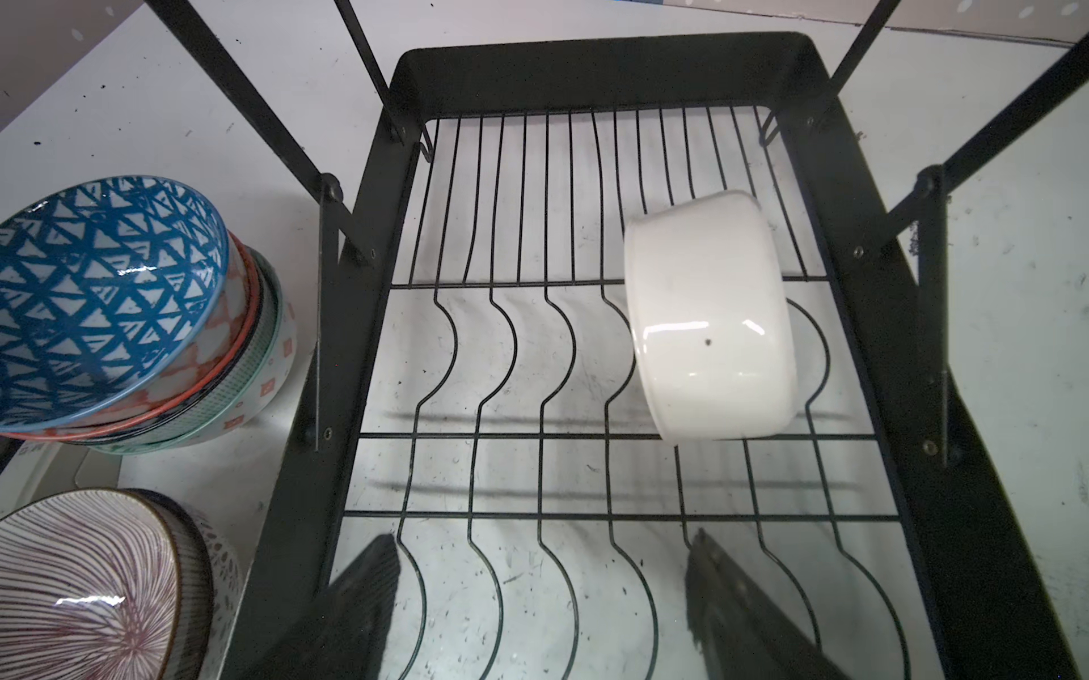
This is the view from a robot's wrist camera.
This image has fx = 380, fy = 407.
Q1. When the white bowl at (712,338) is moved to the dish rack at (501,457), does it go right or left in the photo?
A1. left

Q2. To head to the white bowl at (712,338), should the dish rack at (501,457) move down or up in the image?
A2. up

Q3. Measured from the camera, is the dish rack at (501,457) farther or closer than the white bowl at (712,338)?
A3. farther

